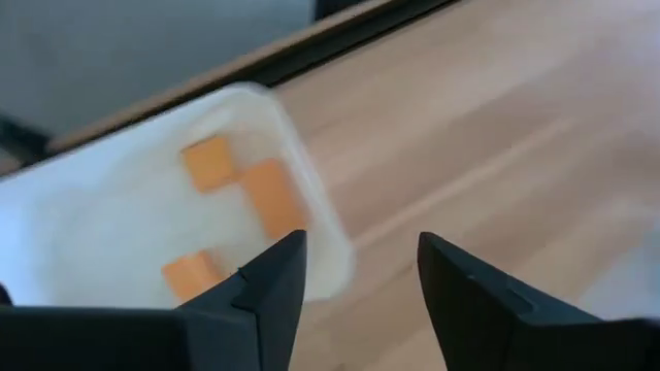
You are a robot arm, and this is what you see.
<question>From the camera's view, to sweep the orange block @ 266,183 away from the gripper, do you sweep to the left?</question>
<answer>Yes.</answer>
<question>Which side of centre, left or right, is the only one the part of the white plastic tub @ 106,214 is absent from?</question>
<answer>Right.</answer>
